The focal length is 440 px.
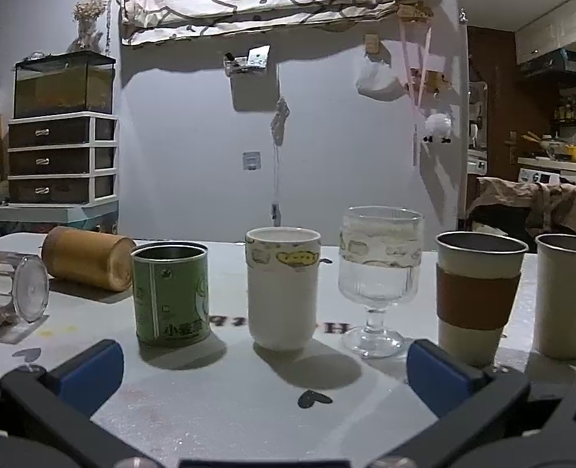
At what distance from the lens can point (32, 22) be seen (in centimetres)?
133.7

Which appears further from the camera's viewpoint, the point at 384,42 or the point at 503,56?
the point at 503,56

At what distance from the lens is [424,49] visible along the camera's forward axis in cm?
121.5

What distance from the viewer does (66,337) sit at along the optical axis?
381 millimetres

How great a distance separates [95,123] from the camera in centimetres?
122.3

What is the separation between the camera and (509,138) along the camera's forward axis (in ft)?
10.399

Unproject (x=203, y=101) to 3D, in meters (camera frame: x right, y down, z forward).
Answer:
(-0.268, -0.424, 1.343)

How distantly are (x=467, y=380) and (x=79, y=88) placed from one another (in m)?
1.381

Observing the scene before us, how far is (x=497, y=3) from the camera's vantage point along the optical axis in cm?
243.5

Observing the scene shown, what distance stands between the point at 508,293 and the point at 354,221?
14.2cm

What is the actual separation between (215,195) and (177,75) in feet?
1.360

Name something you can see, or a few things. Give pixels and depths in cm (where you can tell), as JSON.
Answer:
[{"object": "ribbed stemmed glass", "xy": [379, 280]}, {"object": "white mug", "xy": [283, 288], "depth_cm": 35.7}, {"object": "plain beige cup", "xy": [569, 294], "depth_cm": 32.3}, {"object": "sleeved paper cup", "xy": [478, 297], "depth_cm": 32.5}]

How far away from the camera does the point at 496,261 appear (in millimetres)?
314

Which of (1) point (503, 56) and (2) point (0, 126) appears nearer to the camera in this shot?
(2) point (0, 126)

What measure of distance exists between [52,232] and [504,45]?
11.883 feet

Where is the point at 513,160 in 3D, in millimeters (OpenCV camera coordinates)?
(1823, -591, 3182)

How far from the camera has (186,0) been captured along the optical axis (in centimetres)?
124.4

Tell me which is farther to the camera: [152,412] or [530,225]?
[530,225]
